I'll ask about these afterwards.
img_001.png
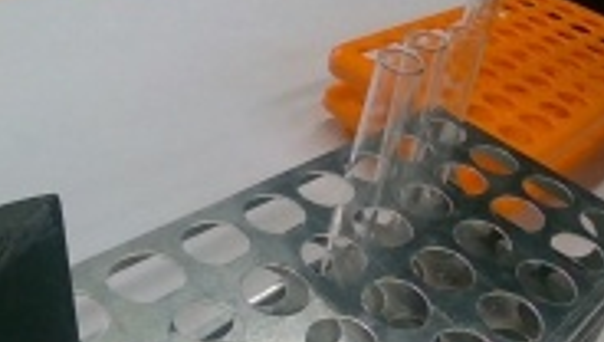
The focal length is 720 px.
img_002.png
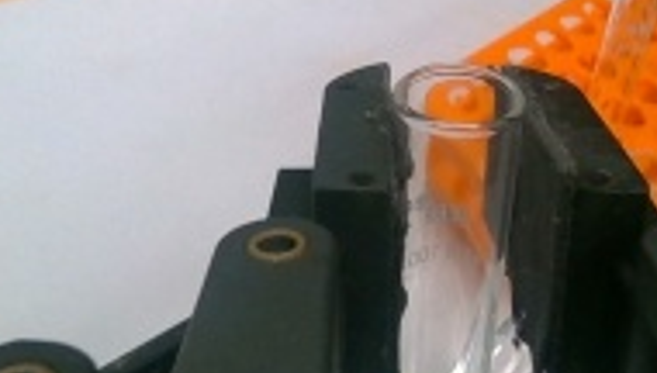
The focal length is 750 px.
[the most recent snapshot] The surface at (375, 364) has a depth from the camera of 3 inches.
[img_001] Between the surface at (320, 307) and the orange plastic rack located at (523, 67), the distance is 11 inches.
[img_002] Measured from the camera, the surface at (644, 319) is 3 inches away.
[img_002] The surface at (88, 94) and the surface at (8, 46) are 2 inches apart.
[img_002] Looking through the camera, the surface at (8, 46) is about 14 inches away.
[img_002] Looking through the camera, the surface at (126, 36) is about 14 inches away.
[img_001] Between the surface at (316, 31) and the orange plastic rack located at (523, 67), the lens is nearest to the orange plastic rack located at (523, 67).
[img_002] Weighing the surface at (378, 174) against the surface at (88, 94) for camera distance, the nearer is the surface at (378, 174).
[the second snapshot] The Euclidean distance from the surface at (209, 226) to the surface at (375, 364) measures 8 inches.
